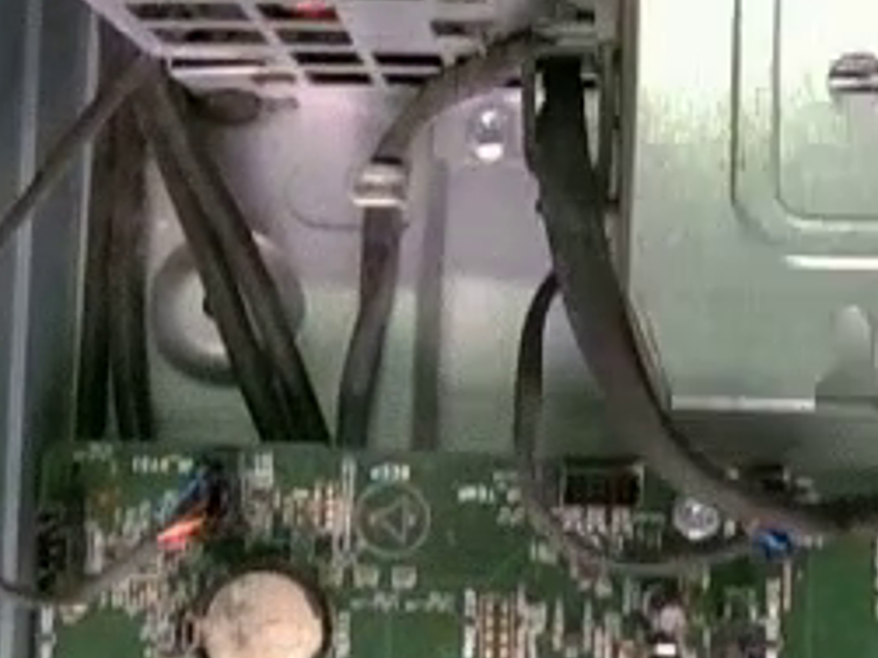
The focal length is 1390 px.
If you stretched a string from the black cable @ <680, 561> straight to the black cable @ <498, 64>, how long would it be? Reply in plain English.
That's roughly 8.6 centimetres.
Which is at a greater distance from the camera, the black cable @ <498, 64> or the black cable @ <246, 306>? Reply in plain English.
the black cable @ <246, 306>
